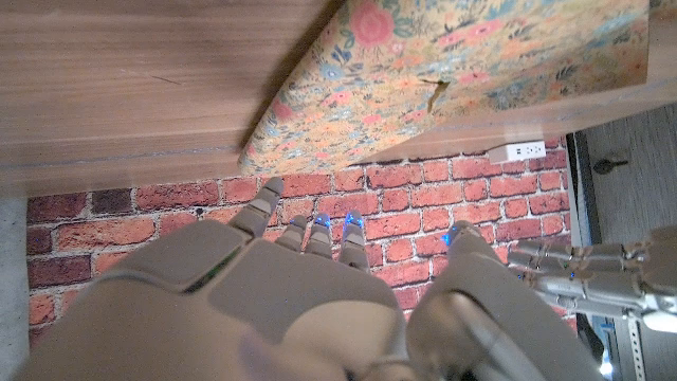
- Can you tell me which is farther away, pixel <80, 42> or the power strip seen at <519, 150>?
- the power strip seen at <519, 150>
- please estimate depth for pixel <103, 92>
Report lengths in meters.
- 0.195 meters
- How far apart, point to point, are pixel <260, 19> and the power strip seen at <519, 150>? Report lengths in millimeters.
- 793 millimeters
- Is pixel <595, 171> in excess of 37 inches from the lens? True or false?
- true
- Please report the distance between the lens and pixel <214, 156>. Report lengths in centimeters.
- 41.0 centimeters
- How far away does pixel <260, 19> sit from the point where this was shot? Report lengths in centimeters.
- 14.5 centimeters
